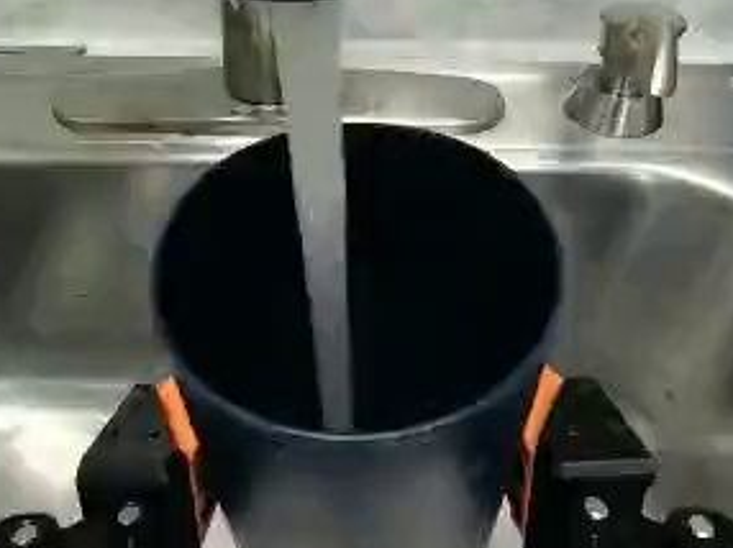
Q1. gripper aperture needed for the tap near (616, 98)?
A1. 4.2 cm.

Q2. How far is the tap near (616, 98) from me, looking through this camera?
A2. 32.8 cm.

